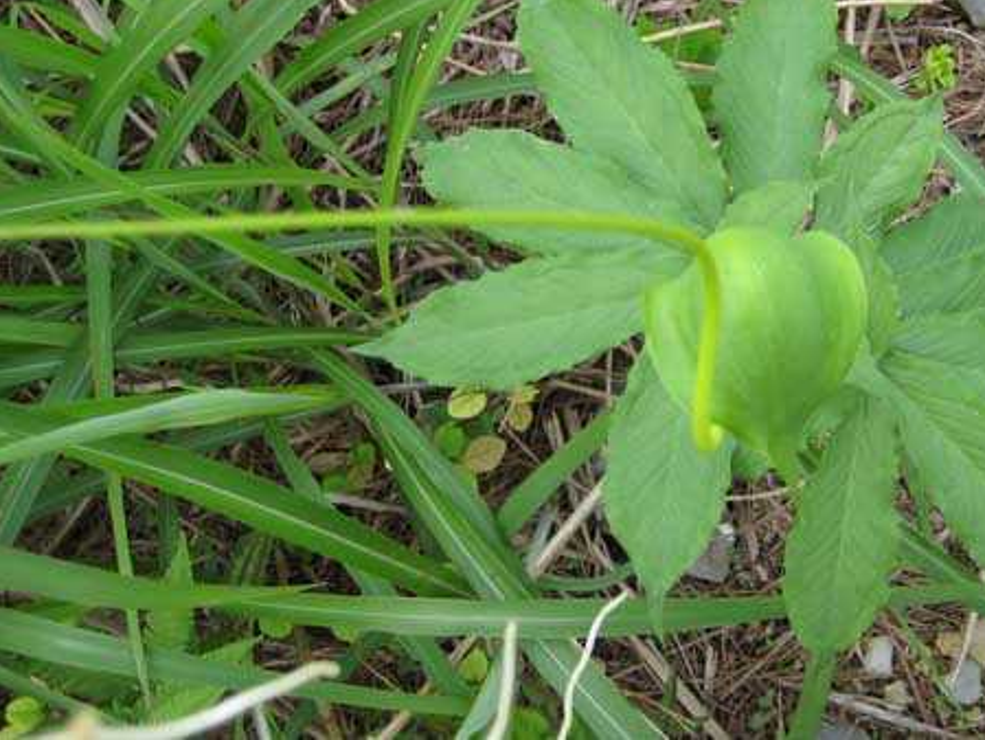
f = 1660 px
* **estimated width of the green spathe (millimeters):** 63
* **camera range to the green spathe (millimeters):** 423
